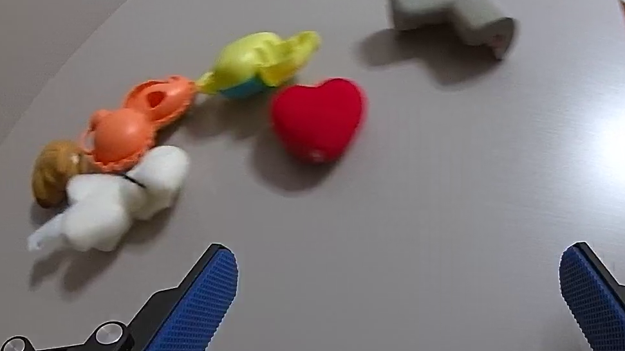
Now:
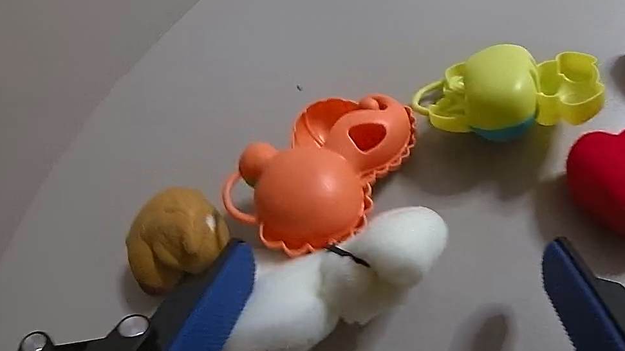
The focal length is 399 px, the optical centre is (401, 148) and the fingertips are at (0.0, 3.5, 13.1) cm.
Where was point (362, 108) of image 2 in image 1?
[160, 83]
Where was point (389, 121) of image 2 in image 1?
[175, 90]
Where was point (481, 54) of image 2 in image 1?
[239, 40]
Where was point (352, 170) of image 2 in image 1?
[146, 121]
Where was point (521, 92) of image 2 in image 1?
[243, 62]
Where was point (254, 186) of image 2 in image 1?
[93, 134]
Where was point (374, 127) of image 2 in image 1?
[159, 93]
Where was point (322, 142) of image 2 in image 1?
[135, 105]
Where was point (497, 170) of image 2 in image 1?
[240, 120]
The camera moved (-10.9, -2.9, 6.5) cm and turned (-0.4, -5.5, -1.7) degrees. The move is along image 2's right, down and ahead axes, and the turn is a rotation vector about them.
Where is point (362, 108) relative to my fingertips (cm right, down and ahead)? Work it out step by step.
In image 1: (160, 83)
Lens distortion: too large to triangulate
Depth ≈ 15.8 cm
Right of the camera = (x − centre x) × depth / focal length = (362 − 401) × 15.8 / 399 = -1.5 cm
Down from the camera = (y − centre y) × depth / focal length = (108 − 148) × 15.8 / 399 = -1.6 cm
From the fingertips = (right, down, depth) − fingertips = (-1.5, -1.6, 15.8) − (0.0, 3.5, 13.1) = (-1.5, -5.1, 2.7) cm
Would closing now pinch that exact spot? no
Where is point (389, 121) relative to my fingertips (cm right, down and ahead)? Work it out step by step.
In image 1: (175, 90)
Lens distortion: too large to triangulate
Depth ≈ 15.2 cm
Right of the camera = (x − centre x) × depth / focal length = (389 − 401) × 15.2 / 399 = -0.5 cm
Down from the camera = (y − centre y) × depth / focal length = (121 − 148) × 15.2 / 399 = -1.0 cm
From the fingertips = (right, down, depth) − fingertips = (-0.5, -1.0, 15.2) − (0.0, 3.5, 13.1) = (-0.5, -4.5, 2.1) cm
Would closing now pinch that exact spot? no
